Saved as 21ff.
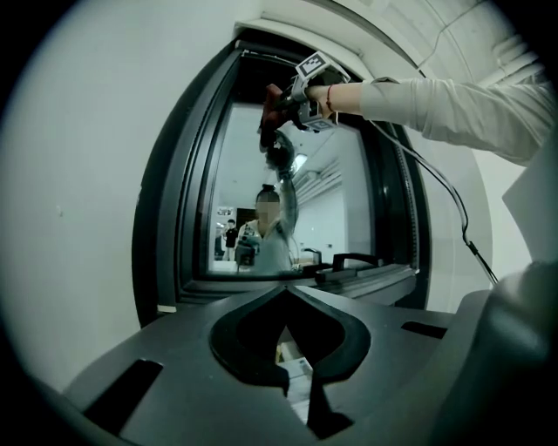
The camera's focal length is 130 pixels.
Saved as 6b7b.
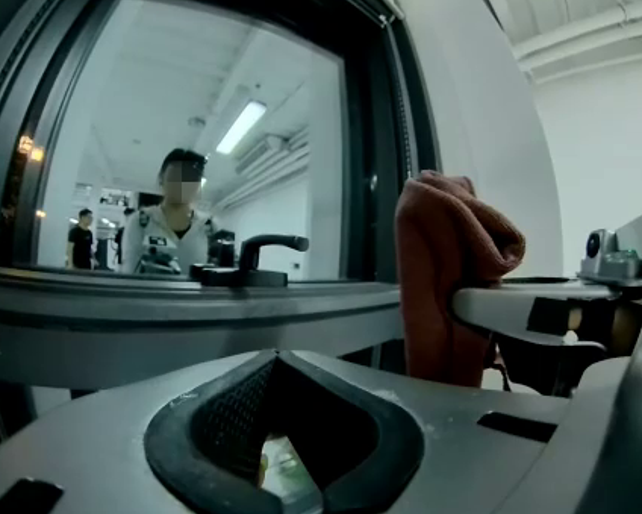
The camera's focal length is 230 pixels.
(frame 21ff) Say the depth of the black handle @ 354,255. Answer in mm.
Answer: 249
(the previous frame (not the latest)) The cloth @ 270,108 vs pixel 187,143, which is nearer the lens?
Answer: pixel 187,143
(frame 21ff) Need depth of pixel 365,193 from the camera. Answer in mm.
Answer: 578
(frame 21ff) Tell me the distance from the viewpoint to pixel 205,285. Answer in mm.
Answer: 215
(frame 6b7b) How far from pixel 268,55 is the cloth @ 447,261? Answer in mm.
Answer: 2274
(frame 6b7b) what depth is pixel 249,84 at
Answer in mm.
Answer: 1852
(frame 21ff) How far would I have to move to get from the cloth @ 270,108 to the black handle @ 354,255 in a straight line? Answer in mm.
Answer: 420
